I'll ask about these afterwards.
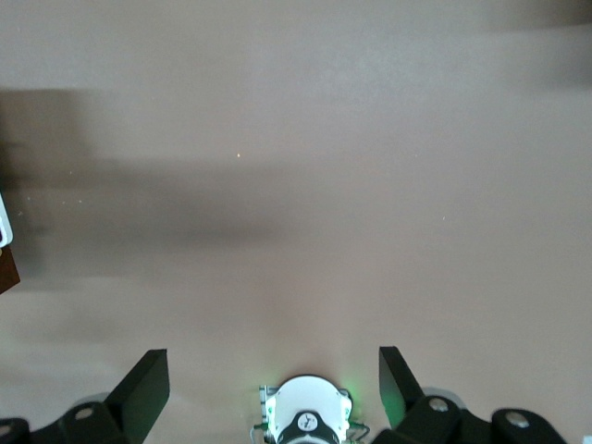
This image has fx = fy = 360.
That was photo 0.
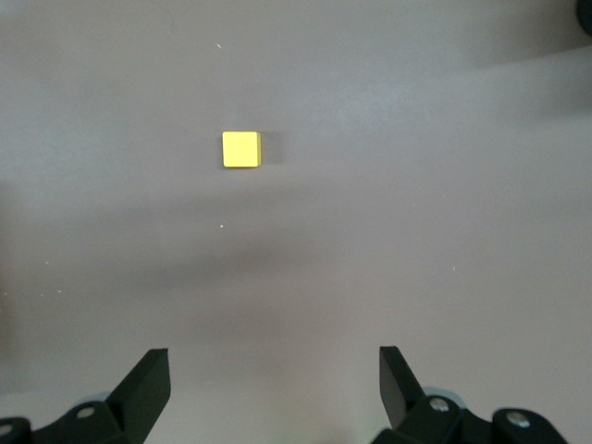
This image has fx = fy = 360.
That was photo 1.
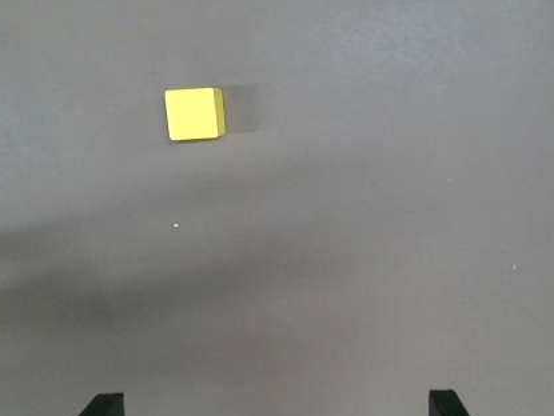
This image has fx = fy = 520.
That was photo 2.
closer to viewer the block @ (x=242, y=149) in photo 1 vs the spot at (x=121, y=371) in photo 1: the block @ (x=242, y=149) in photo 1
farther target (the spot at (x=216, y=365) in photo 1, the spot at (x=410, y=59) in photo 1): the spot at (x=216, y=365) in photo 1
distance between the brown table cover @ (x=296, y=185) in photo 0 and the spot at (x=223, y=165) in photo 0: 137 mm
